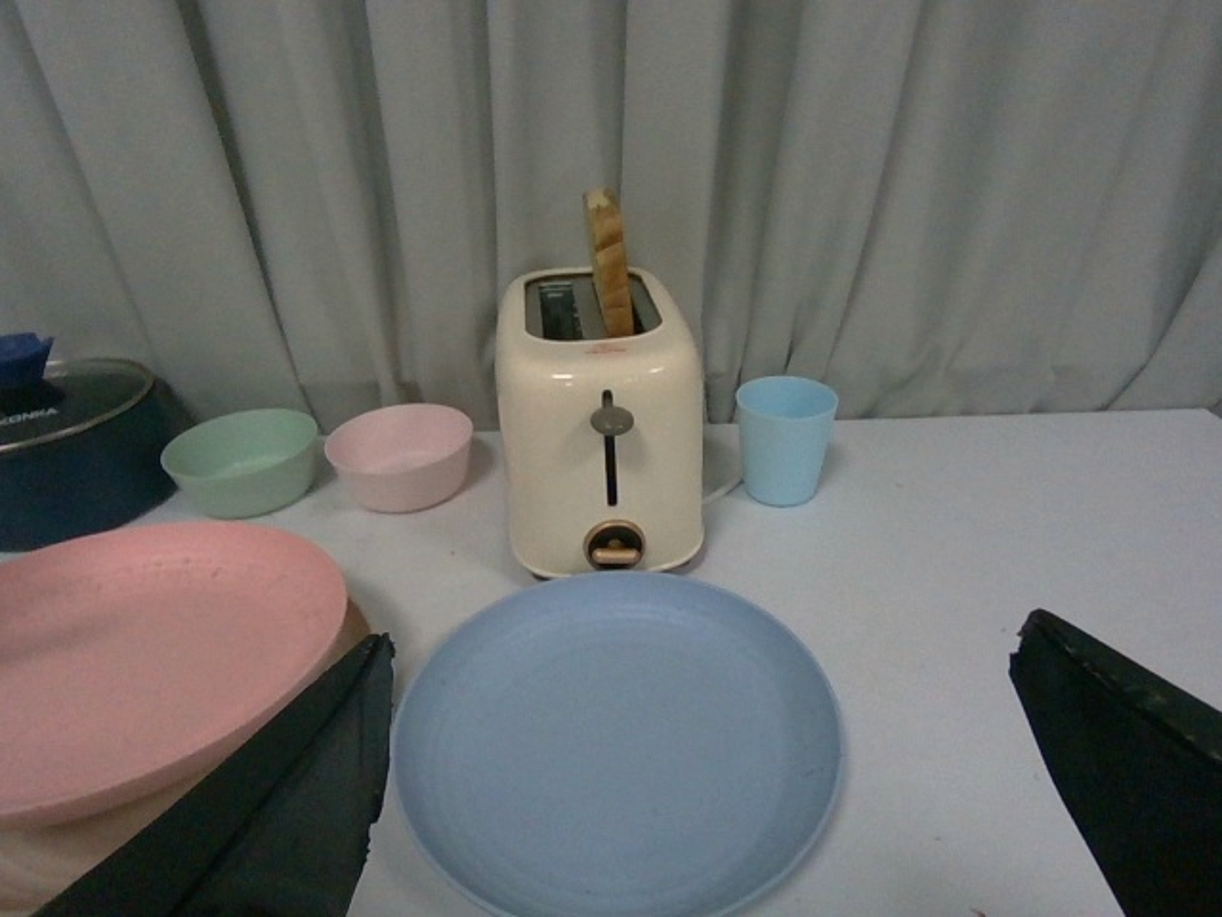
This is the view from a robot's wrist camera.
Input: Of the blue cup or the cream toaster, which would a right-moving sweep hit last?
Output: The blue cup
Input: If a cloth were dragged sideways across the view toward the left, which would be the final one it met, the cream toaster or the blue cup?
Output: The cream toaster
